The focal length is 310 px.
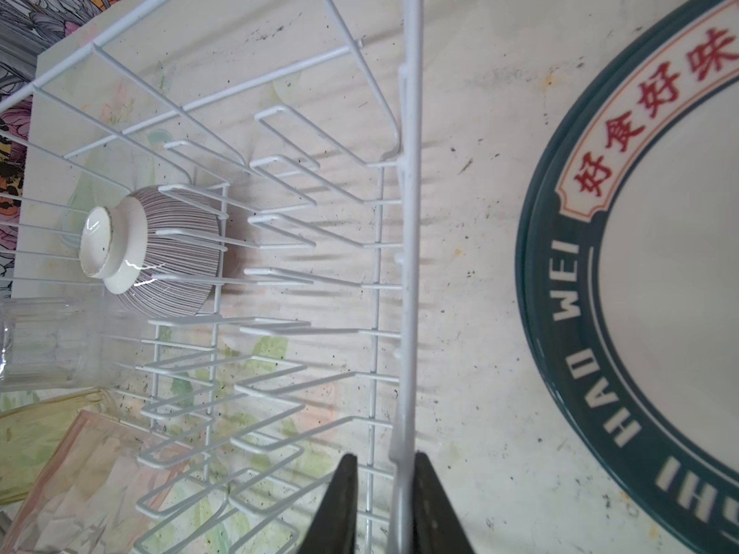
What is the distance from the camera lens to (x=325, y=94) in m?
0.256

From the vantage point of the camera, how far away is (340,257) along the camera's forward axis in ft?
0.765

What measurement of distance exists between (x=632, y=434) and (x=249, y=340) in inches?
10.13

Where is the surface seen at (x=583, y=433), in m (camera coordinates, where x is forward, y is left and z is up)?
(0.112, -0.081, -0.056)

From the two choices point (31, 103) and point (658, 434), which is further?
point (31, 103)

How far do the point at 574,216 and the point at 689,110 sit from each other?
0.055 meters

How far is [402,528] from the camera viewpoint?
0.237 feet

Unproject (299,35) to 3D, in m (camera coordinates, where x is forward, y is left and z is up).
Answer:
(0.276, 0.059, 0.191)

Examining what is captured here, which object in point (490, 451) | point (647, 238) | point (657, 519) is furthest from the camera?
point (490, 451)

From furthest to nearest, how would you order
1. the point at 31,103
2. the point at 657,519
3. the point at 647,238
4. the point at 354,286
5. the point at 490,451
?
the point at 31,103
the point at 354,286
the point at 490,451
the point at 647,238
the point at 657,519

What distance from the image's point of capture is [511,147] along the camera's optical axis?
183mm

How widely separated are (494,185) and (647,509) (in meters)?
0.154

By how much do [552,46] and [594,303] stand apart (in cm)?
14.3

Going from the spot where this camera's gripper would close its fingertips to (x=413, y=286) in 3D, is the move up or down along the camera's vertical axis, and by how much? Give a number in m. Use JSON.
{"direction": "up", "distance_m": 0.053}

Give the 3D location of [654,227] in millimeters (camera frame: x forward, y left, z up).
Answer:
(126, -119, 19)

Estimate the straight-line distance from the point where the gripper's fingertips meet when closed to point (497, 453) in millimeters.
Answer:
111

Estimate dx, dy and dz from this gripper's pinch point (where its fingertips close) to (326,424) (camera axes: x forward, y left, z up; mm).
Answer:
(133, 34, -47)

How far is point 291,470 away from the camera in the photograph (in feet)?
0.769

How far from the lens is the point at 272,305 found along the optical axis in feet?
0.856

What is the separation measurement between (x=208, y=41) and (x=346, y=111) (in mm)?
205

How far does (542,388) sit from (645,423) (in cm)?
5.2

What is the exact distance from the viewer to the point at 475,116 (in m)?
0.195

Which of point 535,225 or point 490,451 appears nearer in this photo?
point 535,225

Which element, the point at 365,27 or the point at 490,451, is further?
the point at 365,27

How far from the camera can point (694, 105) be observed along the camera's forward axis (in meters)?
0.119

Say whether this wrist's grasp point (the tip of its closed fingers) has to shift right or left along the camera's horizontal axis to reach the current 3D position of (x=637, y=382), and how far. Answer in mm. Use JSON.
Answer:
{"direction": "right", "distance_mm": 104}

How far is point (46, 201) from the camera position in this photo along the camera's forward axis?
0.504 metres
